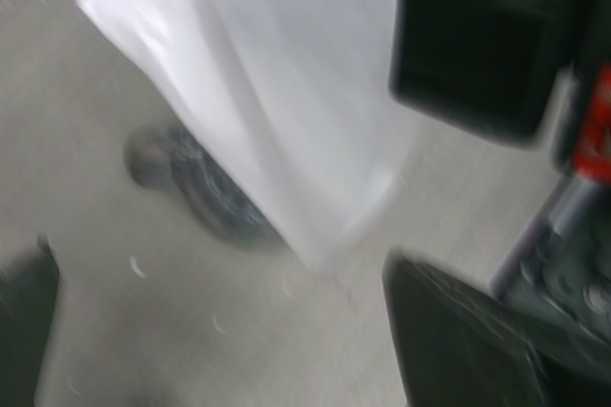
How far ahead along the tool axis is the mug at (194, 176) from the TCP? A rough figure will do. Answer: approximately 6 inches
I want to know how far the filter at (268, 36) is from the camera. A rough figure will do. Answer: approximately 5 inches
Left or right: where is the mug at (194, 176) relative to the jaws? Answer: left
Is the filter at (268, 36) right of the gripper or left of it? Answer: right
